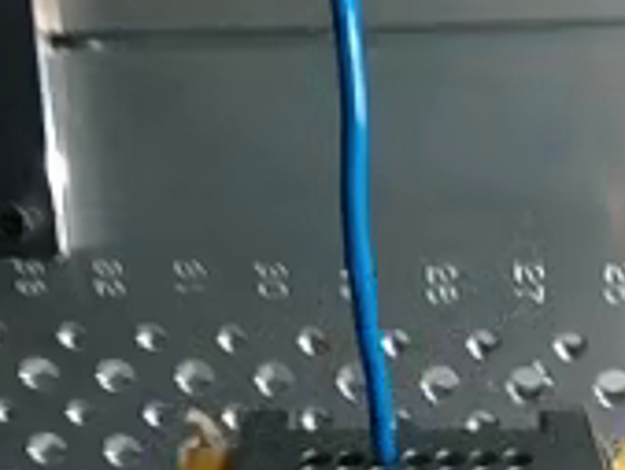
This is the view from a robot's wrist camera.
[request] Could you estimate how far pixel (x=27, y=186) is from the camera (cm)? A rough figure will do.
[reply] From where the picture was taken, pixel (x=27, y=186) is about 27 centimeters away.
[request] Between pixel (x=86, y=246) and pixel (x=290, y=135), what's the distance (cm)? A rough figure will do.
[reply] A string stretched from pixel (x=86, y=246) to pixel (x=290, y=135) would measure 6 centimeters.
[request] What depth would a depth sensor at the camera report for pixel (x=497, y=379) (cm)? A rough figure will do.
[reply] The depth of pixel (x=497, y=379) is 25 centimeters.
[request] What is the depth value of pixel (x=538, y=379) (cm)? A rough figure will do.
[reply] The camera is separated from pixel (x=538, y=379) by 25 centimeters.
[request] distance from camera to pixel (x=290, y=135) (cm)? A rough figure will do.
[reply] The picture puts pixel (x=290, y=135) at a depth of 25 centimeters.
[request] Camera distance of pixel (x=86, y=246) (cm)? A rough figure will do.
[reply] The range from the camera to pixel (x=86, y=246) is 27 centimeters.
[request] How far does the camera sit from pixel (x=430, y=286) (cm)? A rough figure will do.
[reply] From the viewpoint of this photo, pixel (x=430, y=286) is 25 centimeters away.
